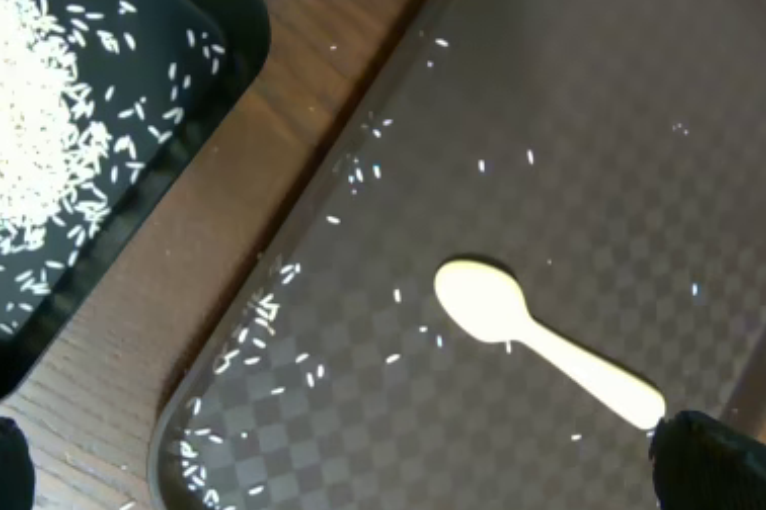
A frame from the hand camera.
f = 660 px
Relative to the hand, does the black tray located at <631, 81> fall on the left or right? Right.
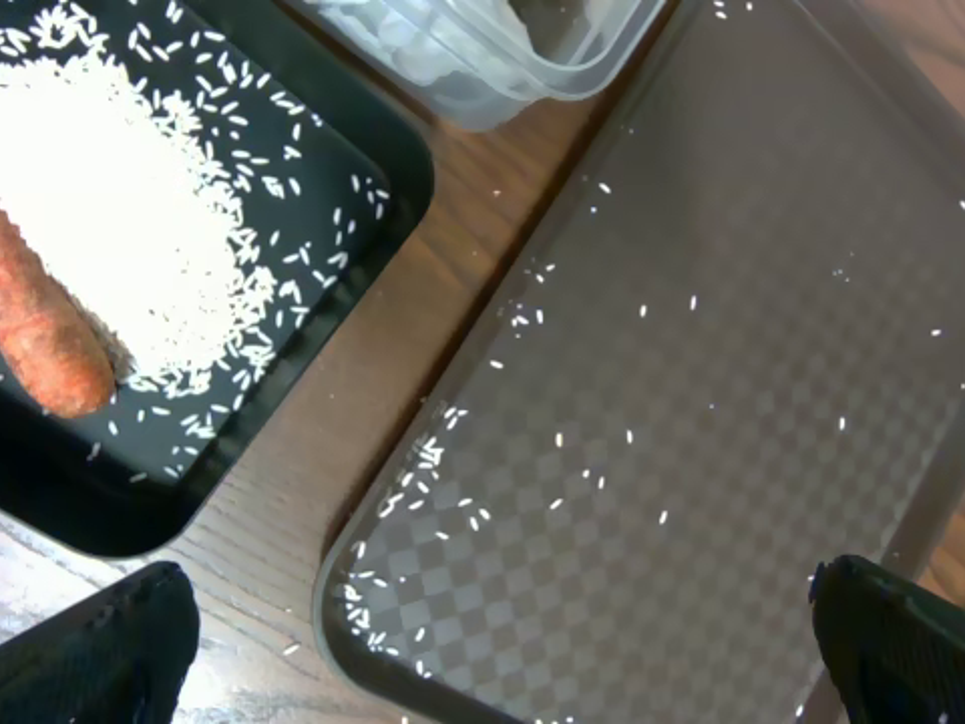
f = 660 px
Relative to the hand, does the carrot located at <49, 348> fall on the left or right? Left.
